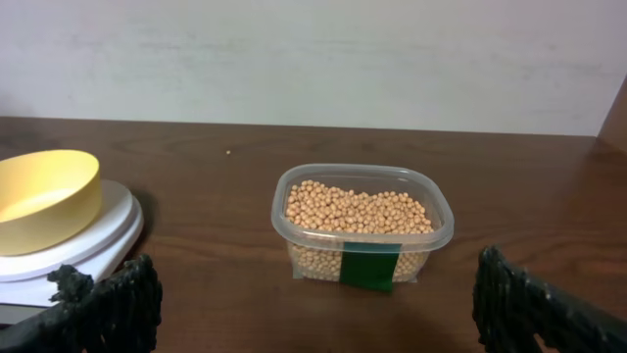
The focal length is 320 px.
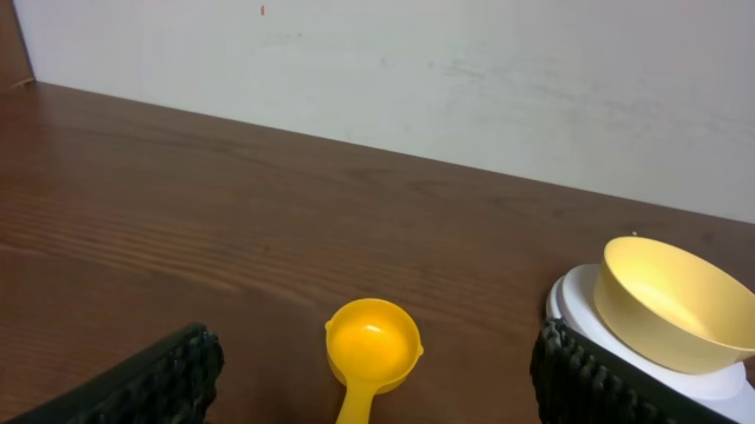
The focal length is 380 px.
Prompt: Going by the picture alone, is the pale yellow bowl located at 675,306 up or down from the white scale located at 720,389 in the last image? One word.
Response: up

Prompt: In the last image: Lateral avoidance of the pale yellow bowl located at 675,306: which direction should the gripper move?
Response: left

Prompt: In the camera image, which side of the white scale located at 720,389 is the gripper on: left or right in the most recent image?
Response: left

